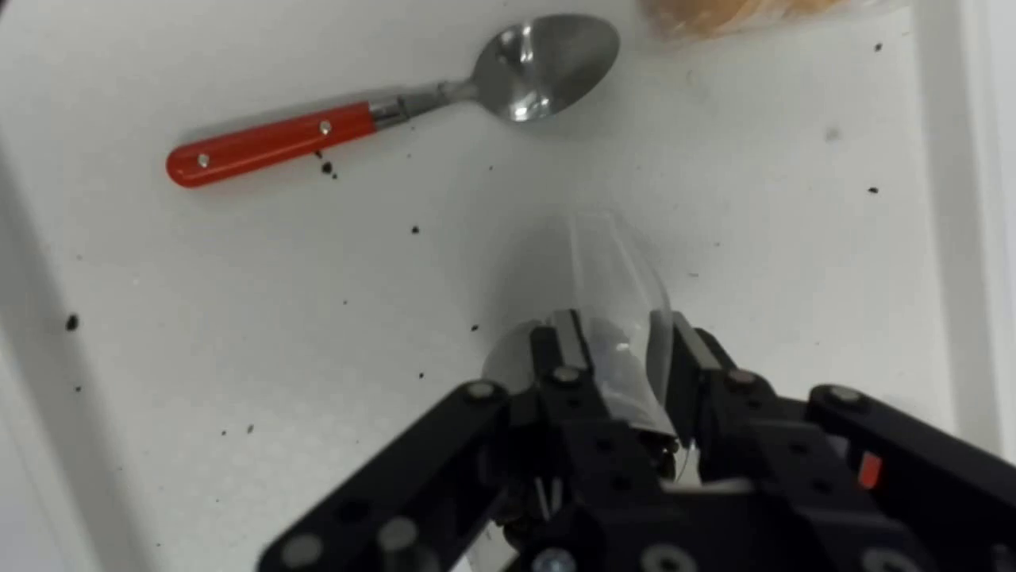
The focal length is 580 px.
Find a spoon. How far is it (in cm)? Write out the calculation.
Position in the image: (389, 113)
Edge pixels: (202, 186), (619, 39)
Size in the image = sqrt((619 - 202)^2 + (186 - 39)^2) = 442 px
Actual size: about 18.6 cm
Distance from the camera = focal length * actual size / size in the image = 580 * 18.6 / 442 = 24.4 cm
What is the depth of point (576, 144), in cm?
27.0
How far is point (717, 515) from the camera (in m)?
0.092
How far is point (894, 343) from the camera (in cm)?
31.0
